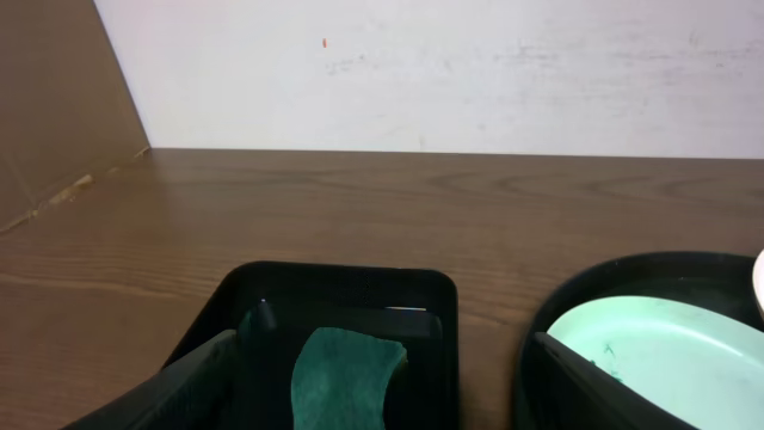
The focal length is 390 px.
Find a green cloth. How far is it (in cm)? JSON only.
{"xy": [342, 381], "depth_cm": 24.4}
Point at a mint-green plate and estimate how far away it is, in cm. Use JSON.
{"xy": [669, 351], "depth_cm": 27.4}
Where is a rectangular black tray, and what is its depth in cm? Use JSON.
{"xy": [347, 284], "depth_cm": 32.8}
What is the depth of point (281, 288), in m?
0.339
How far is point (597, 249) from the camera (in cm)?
39.1
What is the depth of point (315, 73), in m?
0.577
